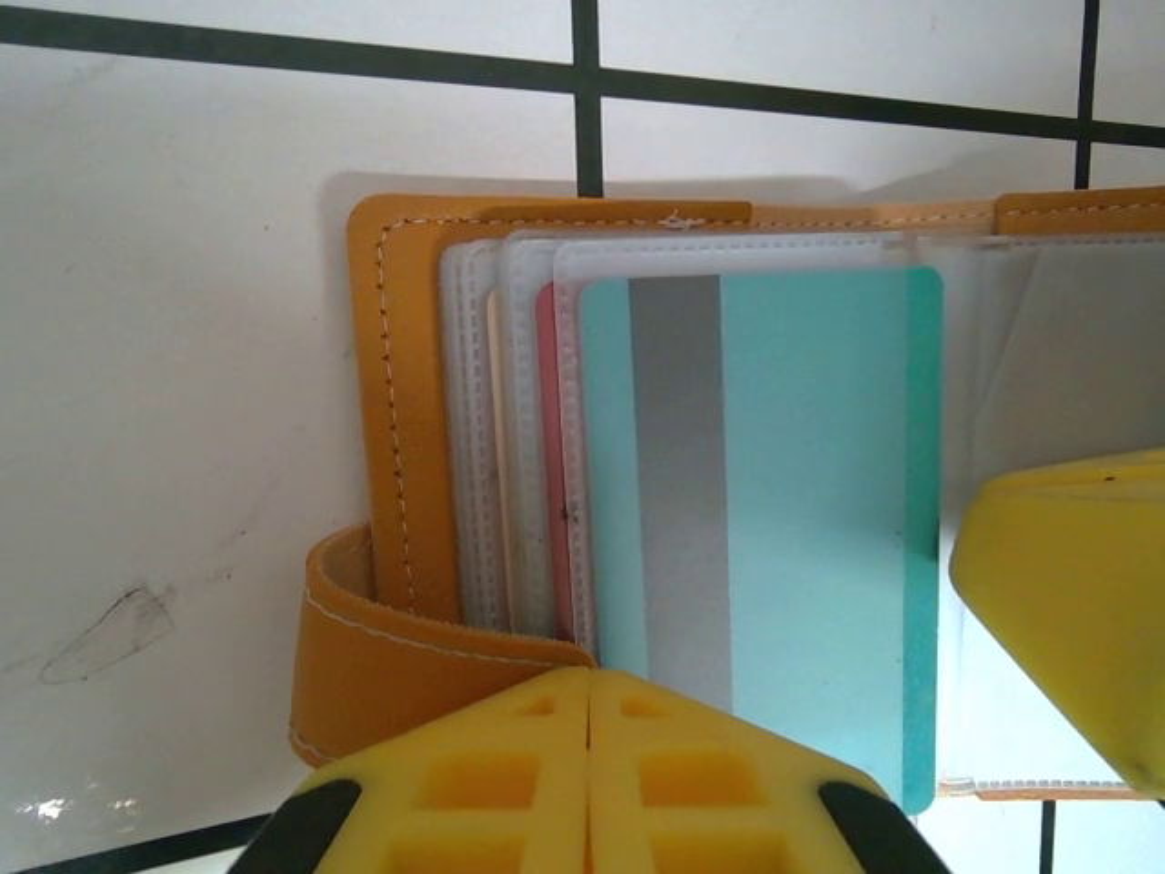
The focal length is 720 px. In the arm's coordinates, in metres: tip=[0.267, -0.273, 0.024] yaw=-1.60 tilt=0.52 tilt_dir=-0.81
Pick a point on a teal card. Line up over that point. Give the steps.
Teal card: at (761, 405)
Where the gripper would land: (550, 660)
Gap right in the picture ≈ 0.024 m
Gap up in the picture ≈ 0.039 m
Picture right, in the arm's axes = (cos(yaw), sin(yaw)) = (cos(-1.60), sin(-1.60)) = (-0.029, -1.000)
Picture up, in the arm's axes = (-sin(yaw), cos(yaw)) = (1.000, -0.029)
Move = gap right × picture right + gap up × picture up = 0.024 × (-0.029, -1.000) + 0.039 × (1.000, -0.029) = (0.038, -0.025) m
Goal = tip + move = (0.267, -0.273) + (0.038, -0.025) = (0.305, -0.298) m
Length of the move = √(0.038² + (-0.025)²) = 0.045 m
Lined up before the move (within 0.02 m)? 0.045 ≥ 0.02, so no
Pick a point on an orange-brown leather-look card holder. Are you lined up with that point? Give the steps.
Orange-brown leather-look card holder: at (390, 660)
Where the gripper would land: (550, 660)
Gap right in the picture ≈ -0.025 m
Gap up in the picture ≈ 0.011 m
Picture right, in the arm's axes = (cos(yaw), sin(yaw)) = (cos(-1.60), sin(-1.60)) = (-0.029, -1.000)
Picture up, in the arm's axes = (-sin(yaw), cos(yaw)) = (1.000, -0.029)
Move = gap right × picture right + gap up × picture up = -0.025 × (-0.029, -1.000) + 0.011 × (1.000, -0.029) = (0.012, 0.025) m
Goal = tip + move = (0.267, -0.273) + (0.012, 0.025) = (0.279, -0.248) m
Length of the move = √(0.012² + 0.025²) = 0.028 m
Lined up (within 0.02 m)? 0.028 ≥ 0.02, so no
